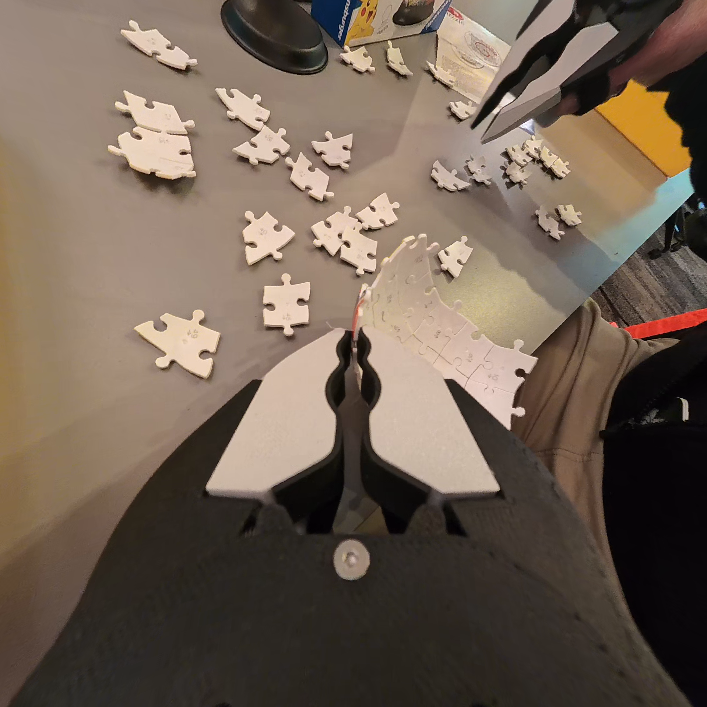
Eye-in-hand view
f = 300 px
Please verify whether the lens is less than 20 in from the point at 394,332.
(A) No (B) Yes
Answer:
B
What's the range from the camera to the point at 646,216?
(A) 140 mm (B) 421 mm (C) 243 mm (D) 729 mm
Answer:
B
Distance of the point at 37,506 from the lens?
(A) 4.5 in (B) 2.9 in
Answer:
A
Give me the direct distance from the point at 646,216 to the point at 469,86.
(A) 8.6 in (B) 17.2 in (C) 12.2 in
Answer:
C
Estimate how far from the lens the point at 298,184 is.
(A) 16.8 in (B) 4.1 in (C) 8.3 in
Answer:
C
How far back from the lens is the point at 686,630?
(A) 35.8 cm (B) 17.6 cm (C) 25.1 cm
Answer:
B
